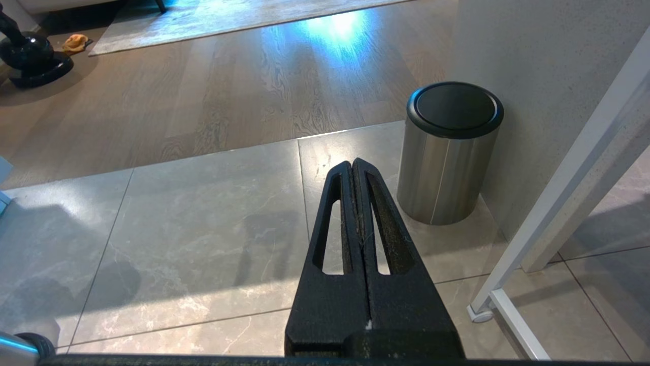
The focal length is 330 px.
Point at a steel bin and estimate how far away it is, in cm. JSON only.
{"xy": [446, 152], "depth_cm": 69.6}
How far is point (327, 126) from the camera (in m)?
1.18
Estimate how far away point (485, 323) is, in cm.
70.1
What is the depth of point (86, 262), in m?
0.91
